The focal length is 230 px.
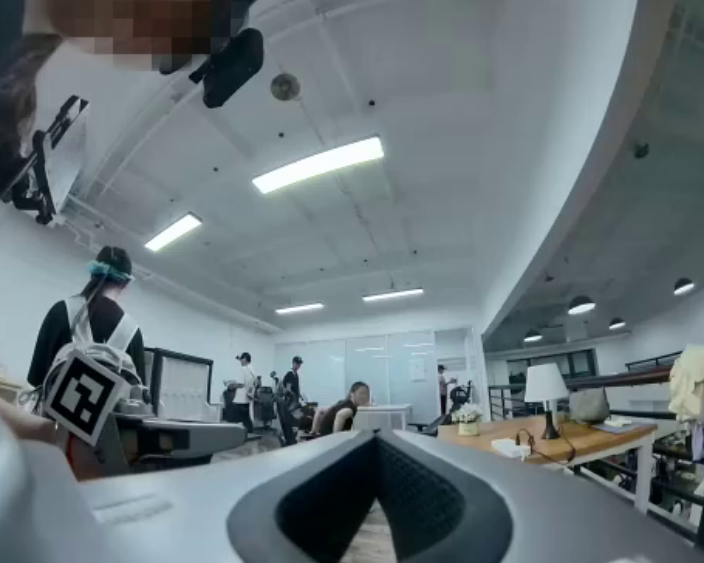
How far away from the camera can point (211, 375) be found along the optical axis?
1310mm

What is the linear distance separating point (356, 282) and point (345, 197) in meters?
2.364

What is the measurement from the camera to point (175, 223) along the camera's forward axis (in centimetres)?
244.5

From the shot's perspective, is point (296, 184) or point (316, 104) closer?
point (316, 104)

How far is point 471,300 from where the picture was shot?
4760 mm

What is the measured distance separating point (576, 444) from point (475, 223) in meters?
3.789

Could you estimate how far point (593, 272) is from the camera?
344.3cm

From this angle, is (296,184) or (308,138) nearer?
(308,138)

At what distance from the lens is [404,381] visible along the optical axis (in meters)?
4.532

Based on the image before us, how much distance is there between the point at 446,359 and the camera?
4.759m

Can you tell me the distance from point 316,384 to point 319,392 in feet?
0.701

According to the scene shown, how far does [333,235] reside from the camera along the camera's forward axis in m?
4.234

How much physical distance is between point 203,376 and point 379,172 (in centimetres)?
299.4

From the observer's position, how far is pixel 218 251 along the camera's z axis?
4.462 meters

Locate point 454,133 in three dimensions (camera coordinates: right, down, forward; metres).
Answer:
(1.146, -1.777, 2.424)

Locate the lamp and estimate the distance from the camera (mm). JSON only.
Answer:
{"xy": [546, 382], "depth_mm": 779}

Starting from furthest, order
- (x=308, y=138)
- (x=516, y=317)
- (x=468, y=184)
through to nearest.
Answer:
(x=516, y=317)
(x=468, y=184)
(x=308, y=138)

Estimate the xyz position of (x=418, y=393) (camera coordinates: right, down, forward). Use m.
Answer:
(1.349, 2.292, 4.309)
